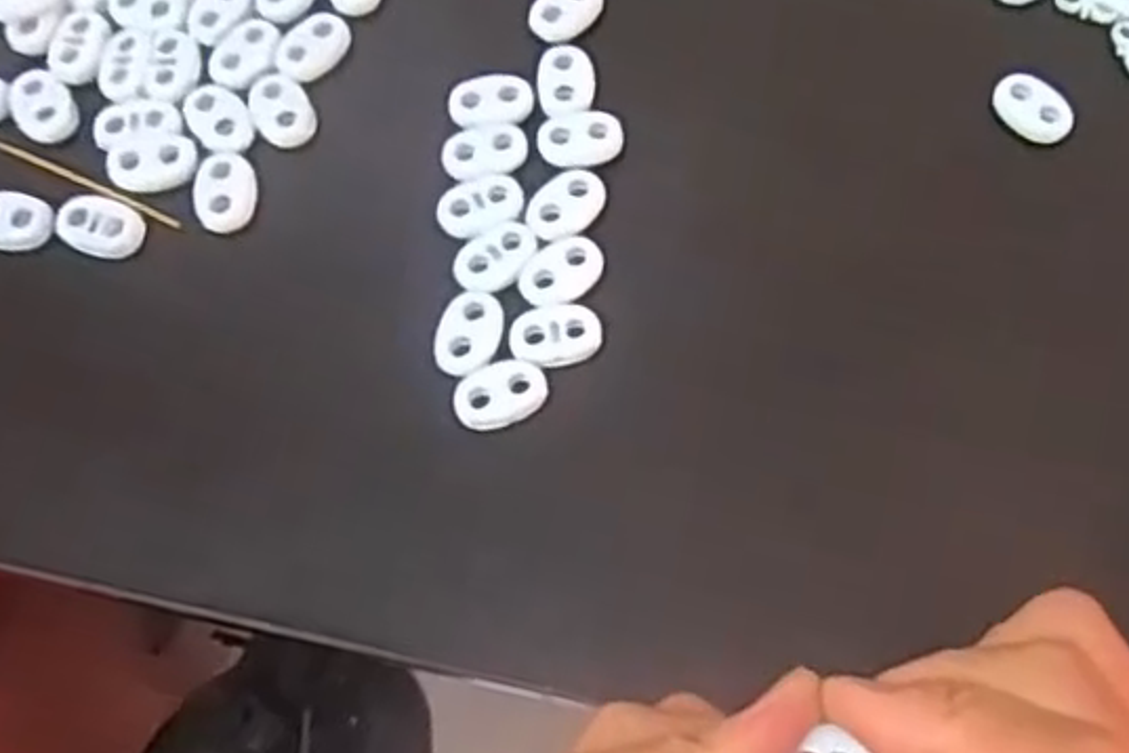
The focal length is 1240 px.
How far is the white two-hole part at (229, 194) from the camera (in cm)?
32.7
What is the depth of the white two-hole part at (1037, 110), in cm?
33.5
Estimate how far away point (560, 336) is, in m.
0.308
